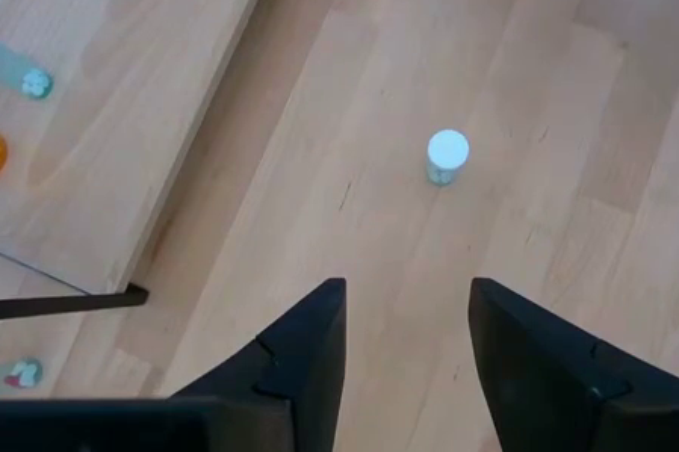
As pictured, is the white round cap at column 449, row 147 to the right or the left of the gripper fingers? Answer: right
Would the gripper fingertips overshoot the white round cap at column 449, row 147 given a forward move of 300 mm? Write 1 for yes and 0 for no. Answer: 1
